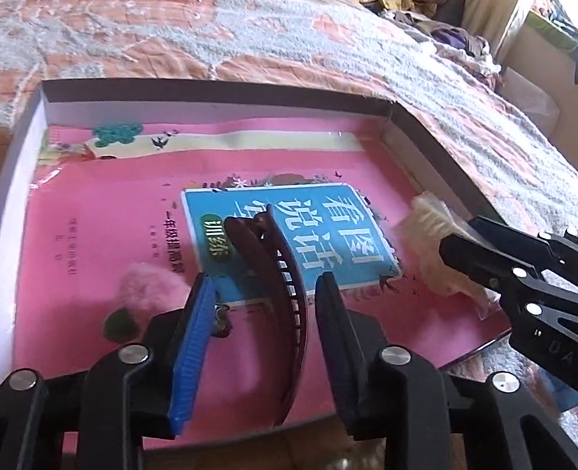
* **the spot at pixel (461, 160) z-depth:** 35.9cm
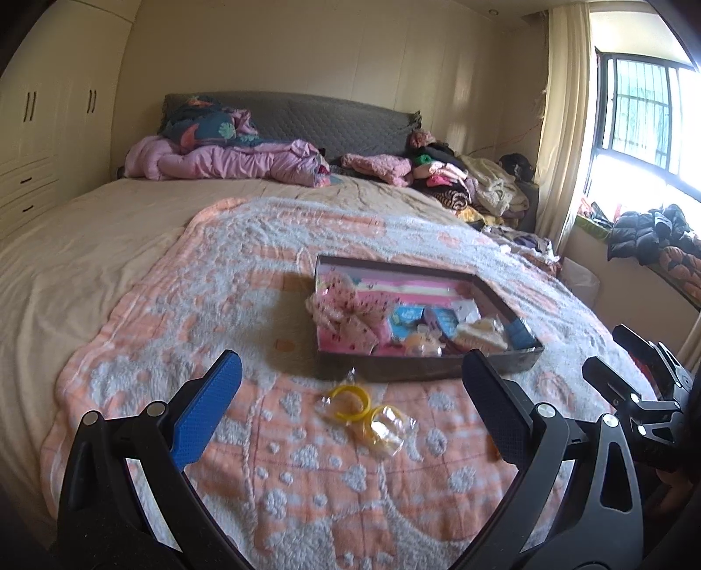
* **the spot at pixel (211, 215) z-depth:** 63.3cm
